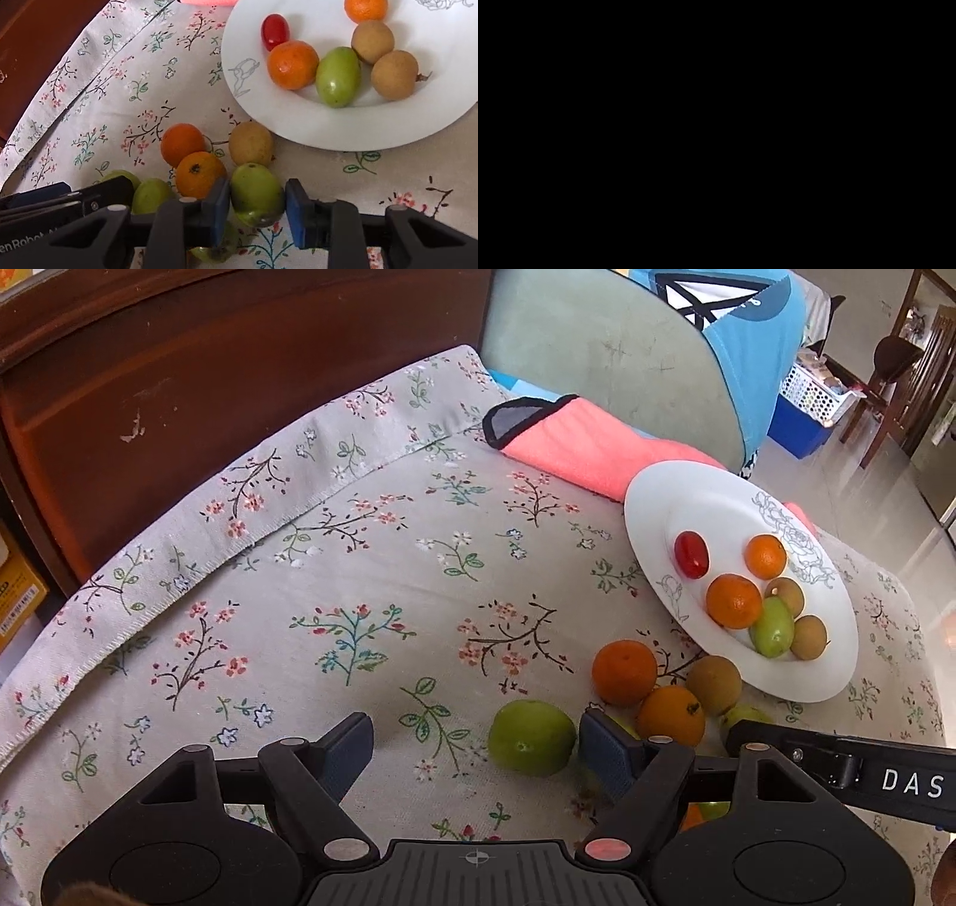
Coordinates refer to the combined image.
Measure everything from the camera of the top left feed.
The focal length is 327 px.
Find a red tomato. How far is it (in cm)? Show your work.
Pixel: (274, 30)
Edges: (262, 38), (287, 22)
Span in pixels = sqrt((287 - 262)^2 + (38 - 22)^2) = 30 px
Actual span ≈ 2.1 cm
Depth = focal length * actual span / span in pixels = 327 * 2.1 / 30 = 22.9 cm
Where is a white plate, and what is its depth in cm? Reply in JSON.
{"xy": [457, 60], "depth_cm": 17.0}
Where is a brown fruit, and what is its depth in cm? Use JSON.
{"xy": [251, 143], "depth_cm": 18.1}
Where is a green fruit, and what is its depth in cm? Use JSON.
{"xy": [258, 193], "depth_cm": 13.1}
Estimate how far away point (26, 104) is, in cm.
32.6
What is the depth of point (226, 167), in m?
0.202
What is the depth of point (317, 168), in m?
0.176
